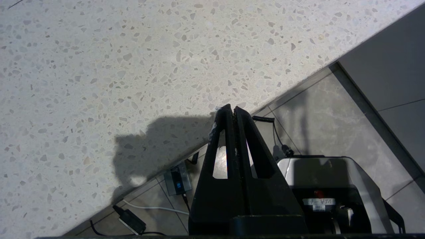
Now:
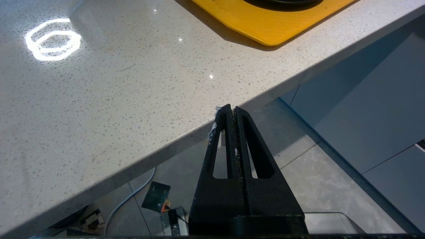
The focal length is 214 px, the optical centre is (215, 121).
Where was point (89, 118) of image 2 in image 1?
out of view
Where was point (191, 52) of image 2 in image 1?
out of view
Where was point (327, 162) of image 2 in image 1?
[340, 94]
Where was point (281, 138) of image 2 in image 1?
hidden
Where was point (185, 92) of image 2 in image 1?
[156, 70]
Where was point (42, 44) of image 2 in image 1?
out of view
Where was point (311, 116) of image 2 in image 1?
hidden
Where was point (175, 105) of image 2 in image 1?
[135, 104]
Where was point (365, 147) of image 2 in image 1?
[394, 83]
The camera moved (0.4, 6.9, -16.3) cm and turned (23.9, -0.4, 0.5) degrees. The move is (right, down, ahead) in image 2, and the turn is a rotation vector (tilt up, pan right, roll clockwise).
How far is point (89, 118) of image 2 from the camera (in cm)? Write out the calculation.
Same point in image 1: out of view, so can't triangulate
Depth ≈ 28.1 cm
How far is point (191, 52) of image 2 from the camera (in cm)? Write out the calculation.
Same point in image 1: out of view, so can't triangulate
Depth ≈ 35.1 cm
